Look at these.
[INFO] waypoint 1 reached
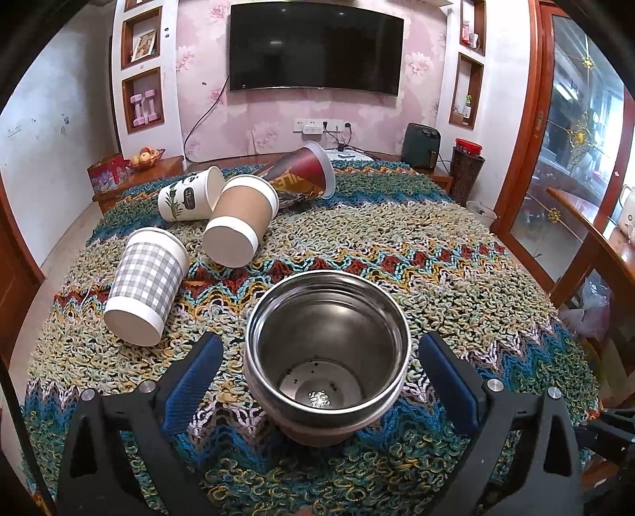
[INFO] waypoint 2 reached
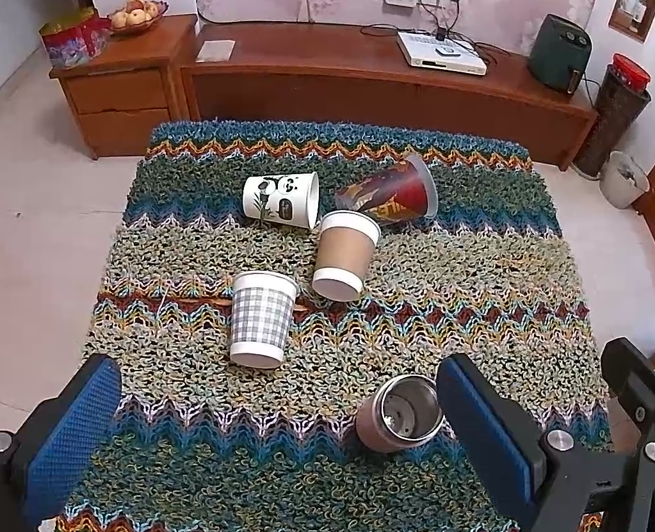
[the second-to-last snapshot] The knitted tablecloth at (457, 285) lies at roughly 0.2 metres from the camera.
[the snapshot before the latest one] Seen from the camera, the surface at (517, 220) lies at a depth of 1.4 metres.
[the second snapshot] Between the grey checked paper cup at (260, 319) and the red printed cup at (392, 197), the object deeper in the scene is the red printed cup.
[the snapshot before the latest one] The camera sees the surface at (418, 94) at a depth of 1.3 metres.
